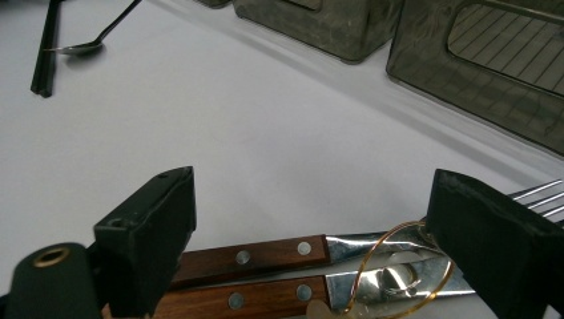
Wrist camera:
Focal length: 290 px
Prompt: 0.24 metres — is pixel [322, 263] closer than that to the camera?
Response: yes

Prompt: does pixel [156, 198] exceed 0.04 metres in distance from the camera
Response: yes

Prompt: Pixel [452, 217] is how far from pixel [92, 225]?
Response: 0.163 metres

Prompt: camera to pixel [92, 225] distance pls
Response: 0.150 metres

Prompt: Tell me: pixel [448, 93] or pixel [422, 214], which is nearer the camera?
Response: pixel [422, 214]

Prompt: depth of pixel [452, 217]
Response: 0.081 metres

